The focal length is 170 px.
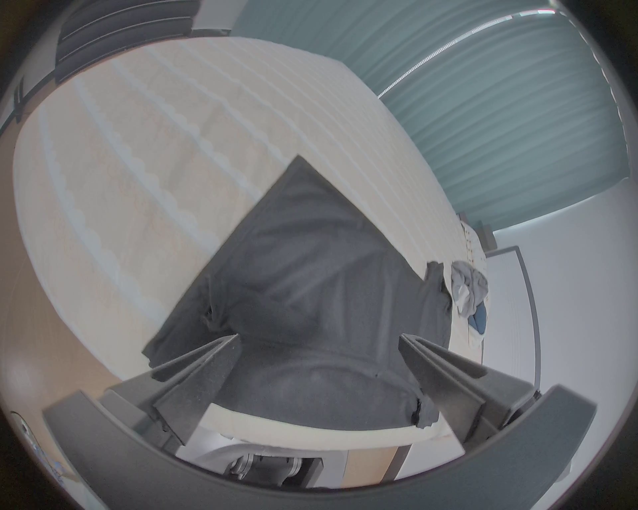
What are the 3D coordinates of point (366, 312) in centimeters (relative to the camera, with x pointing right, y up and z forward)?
(7.0, -8.2, 23.7)

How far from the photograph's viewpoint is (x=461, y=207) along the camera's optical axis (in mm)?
1378

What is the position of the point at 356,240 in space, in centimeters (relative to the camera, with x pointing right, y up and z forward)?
(5.9, 2.3, 25.8)

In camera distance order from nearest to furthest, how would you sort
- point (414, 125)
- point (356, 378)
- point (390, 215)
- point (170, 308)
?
point (170, 308), point (356, 378), point (390, 215), point (414, 125)

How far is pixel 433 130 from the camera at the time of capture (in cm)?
101.6

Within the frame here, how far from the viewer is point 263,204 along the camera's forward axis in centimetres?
18.6

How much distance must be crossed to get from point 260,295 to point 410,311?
0.963ft

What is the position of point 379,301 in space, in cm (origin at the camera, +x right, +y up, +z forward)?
(9.7, -7.3, 26.0)

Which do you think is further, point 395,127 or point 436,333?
point 395,127

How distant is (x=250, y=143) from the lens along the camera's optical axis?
19.7 cm

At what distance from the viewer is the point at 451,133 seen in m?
0.965

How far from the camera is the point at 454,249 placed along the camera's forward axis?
2.393 ft

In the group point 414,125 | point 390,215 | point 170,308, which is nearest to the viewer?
point 170,308

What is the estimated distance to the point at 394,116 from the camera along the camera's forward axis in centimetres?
106.6

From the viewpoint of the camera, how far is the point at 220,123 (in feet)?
0.574

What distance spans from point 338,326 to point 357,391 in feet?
0.300

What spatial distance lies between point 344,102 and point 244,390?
27.36 inches

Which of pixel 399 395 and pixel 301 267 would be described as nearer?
pixel 301 267

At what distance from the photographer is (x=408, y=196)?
18.94 inches

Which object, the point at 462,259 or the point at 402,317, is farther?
the point at 462,259

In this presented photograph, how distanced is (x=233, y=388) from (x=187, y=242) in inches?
5.24

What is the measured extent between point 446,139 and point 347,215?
1.515 meters

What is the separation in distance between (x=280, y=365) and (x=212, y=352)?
0.308 feet
